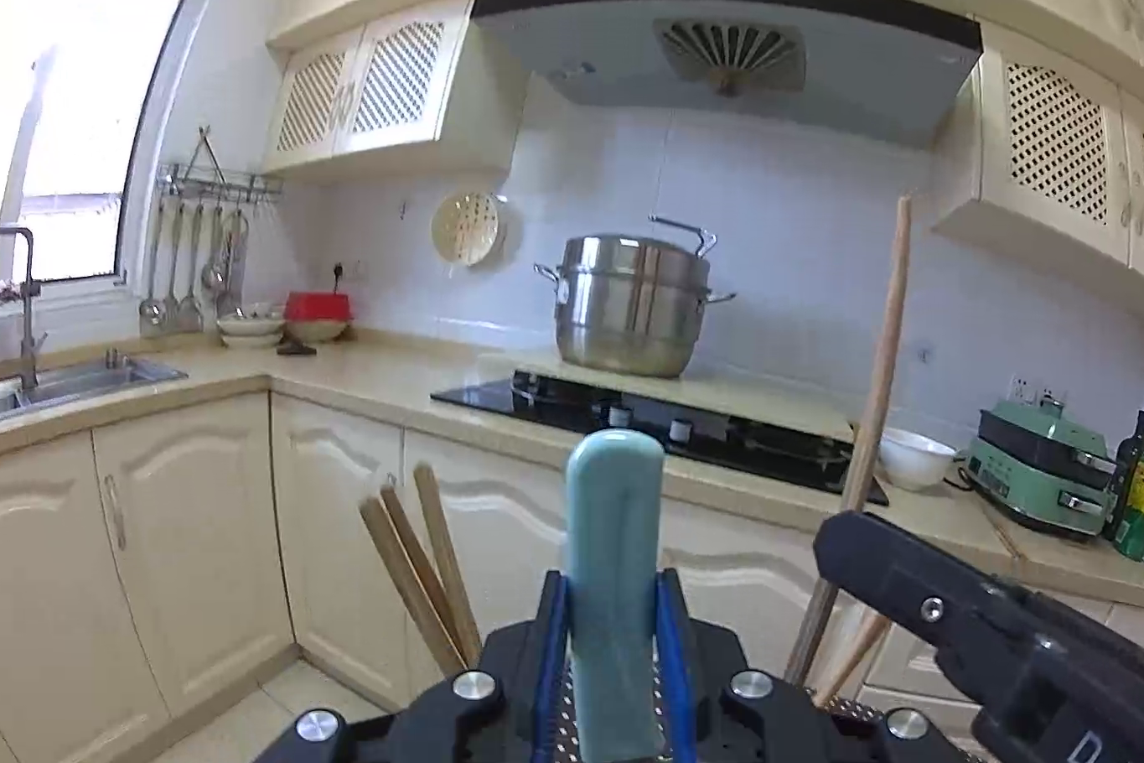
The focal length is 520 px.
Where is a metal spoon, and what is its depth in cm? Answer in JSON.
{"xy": [190, 318], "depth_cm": 109.2}
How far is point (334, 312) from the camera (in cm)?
139.1
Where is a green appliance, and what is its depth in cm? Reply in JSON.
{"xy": [1047, 469], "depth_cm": 61.5}
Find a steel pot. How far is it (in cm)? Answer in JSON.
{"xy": [633, 298], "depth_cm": 85.5}
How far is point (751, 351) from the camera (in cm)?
114.9
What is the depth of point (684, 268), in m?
0.86
